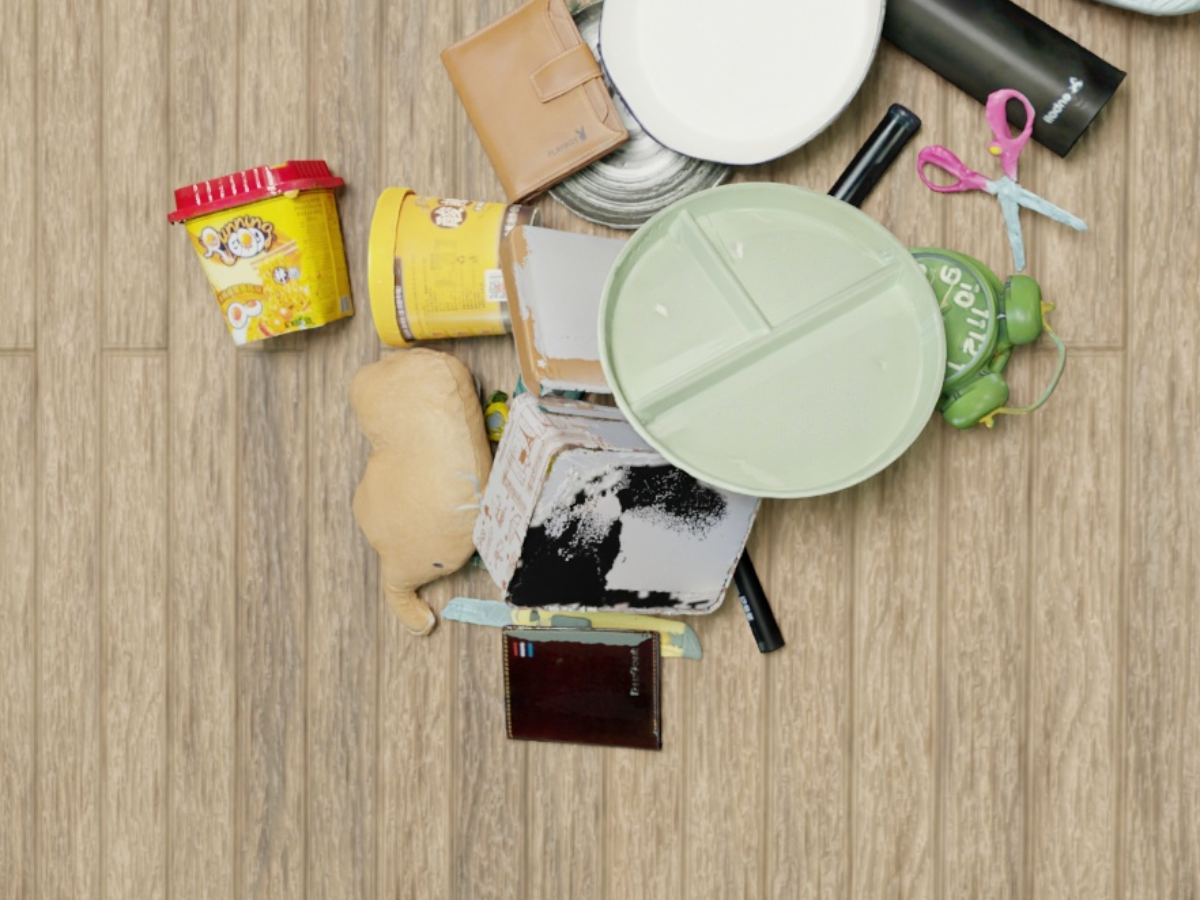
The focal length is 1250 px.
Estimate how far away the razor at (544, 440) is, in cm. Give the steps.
Opposite edges: (557, 398), (519, 520)
Actual size across the line of sight: about 9.9 cm
Apparent size = sqrt((557 - 519)^2 + (520 - 398)^2) = 128 px
Depth = focal length * actual size / apparent size = 1250 * 9.9 / 128 = 96.7 cm
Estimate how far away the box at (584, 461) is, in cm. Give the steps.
Opposite edges: (616, 238), (616, 611)
Actual size across the line of sight: about 25.7 cm
Apparent size = 611 - 238 = 373 px
Depth = focal length * actual size / apparent size = 1250 * 25.7 / 373 = 86.1 cm
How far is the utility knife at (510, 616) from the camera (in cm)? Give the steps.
Opposite edges: (448, 601), (700, 644)
Actual size across the line of sight: about 19.8 cm
Apparent size = sqrt((700 - 448)^2 + (644 - 601)^2) = 256 px
Depth = focal length * actual size / apparent size = 1250 * 19.8 / 256 = 96.7 cm
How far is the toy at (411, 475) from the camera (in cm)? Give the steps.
Opposite edges: (418, 348), (424, 635)
Actual size across the line of sight: about 21.9 cm
Apparent size = sqrt((424 - 418)^2 + (635 - 348)^2) = 287 px
Depth = focal length * actual size / apparent size = 1250 * 21.9 / 287 = 95.4 cm
